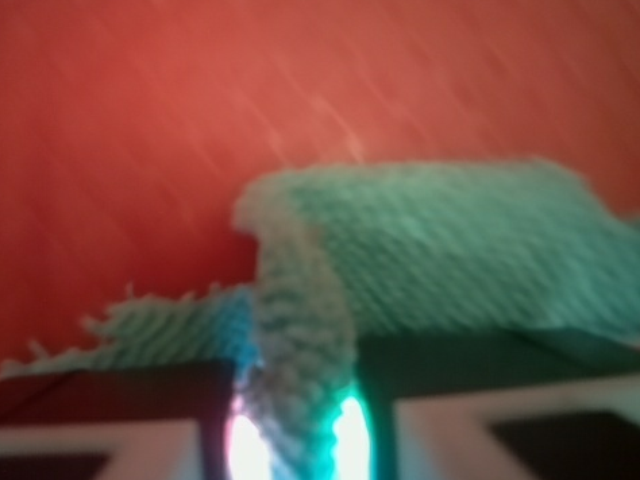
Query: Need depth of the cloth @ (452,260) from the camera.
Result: Close to 0.067 meters.
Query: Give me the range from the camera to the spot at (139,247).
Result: About 0.065 meters from the camera.
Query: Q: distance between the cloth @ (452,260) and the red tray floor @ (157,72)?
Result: About 0.052 meters apart.
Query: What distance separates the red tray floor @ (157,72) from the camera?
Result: The depth is 0.063 meters.
